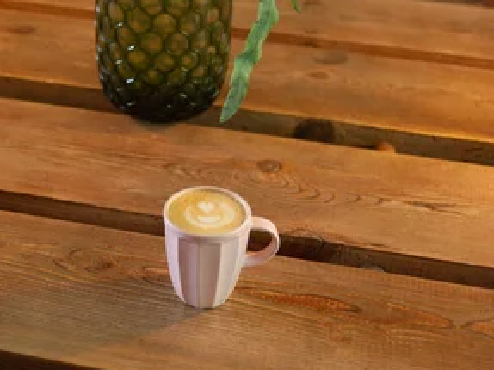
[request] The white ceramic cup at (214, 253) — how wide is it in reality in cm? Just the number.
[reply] 9
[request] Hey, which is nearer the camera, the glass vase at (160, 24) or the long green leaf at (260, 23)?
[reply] long green leaf
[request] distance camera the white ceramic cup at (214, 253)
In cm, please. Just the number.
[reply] 120
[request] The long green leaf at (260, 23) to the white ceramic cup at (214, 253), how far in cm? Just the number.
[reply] 19
